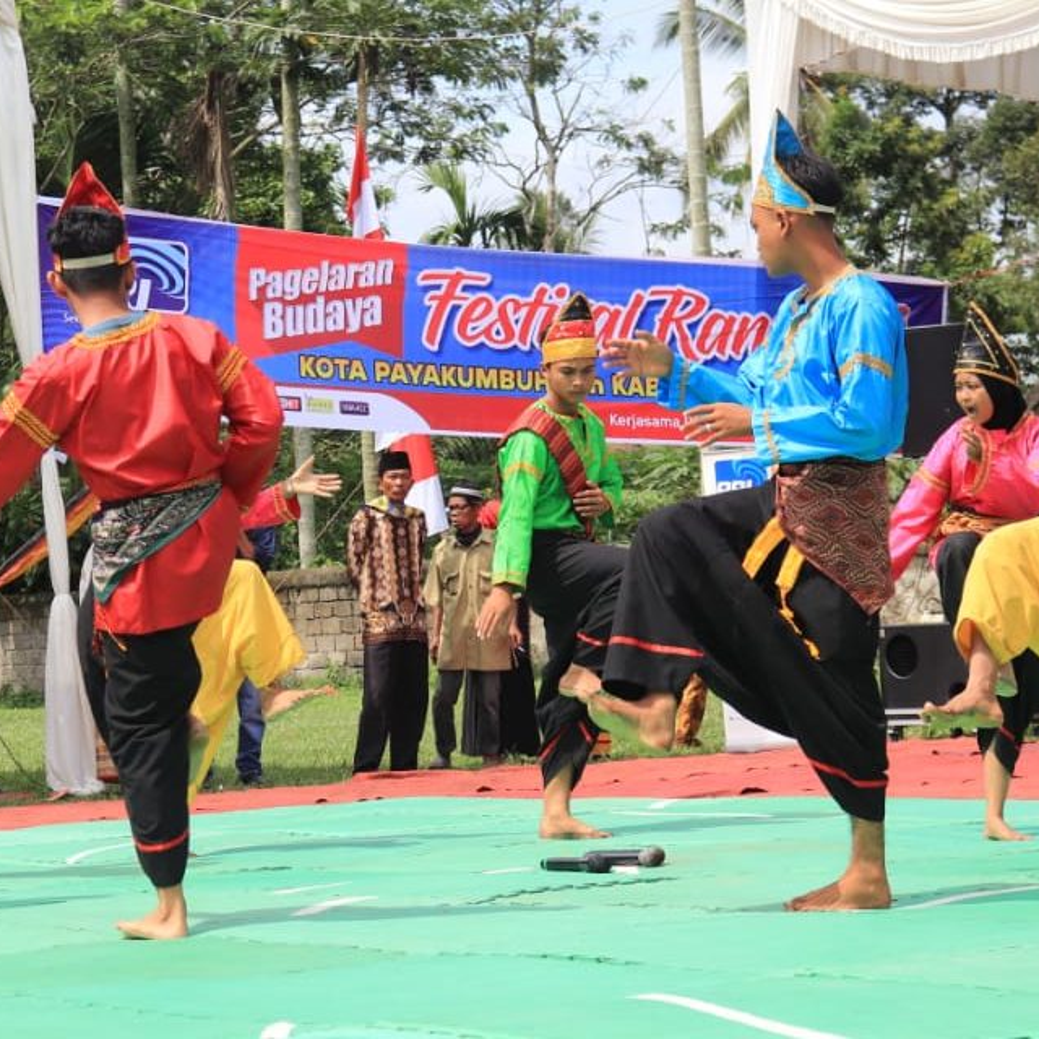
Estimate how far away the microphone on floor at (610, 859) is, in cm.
679.7
